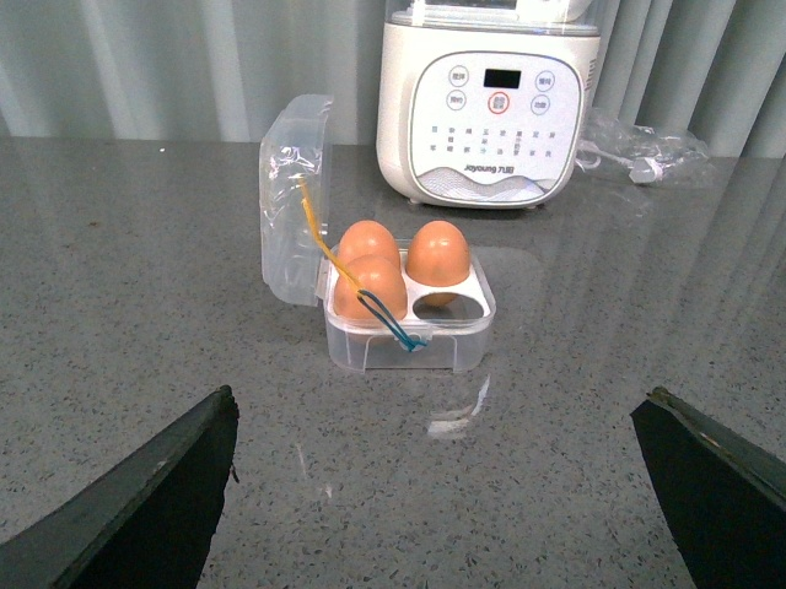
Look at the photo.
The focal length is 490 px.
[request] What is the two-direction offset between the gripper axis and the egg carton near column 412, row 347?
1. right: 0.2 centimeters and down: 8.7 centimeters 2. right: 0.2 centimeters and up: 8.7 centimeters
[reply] 1.
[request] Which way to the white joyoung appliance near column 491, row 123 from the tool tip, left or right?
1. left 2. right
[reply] 2.
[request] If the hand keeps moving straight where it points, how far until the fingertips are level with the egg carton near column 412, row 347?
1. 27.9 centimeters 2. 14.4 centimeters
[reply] 2.
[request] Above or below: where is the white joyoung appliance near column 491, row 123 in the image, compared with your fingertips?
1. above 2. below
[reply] 1.
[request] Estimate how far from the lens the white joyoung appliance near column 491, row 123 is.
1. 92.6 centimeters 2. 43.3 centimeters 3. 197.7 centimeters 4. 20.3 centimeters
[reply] 2.
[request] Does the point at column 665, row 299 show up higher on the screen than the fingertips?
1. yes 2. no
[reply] 1.
